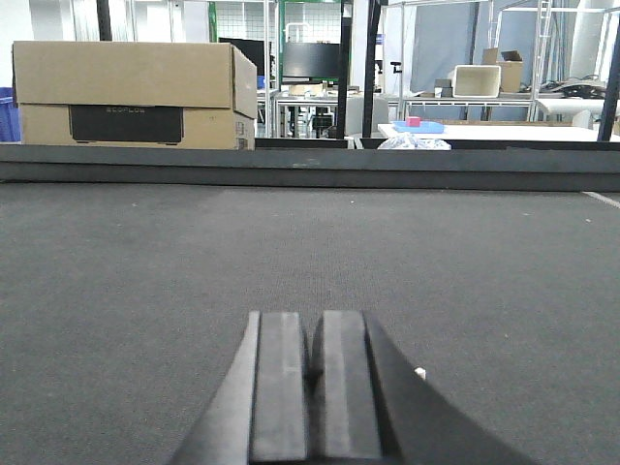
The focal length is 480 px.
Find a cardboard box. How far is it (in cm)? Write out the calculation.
Pixel: (126, 94)
Edge pixels: (134, 145), (135, 42)
Apparent size = sqrt((135 - 134)**2 + (145 - 42)**2) = 103 px
Physical size ~ 20.6 cm
Distance from the camera = focal length * physical size / apparent size = 480 * 20.6 / 103 = 96.0 cm
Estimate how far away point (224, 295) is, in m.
0.518
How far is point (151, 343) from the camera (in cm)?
42.7
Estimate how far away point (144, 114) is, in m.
1.007
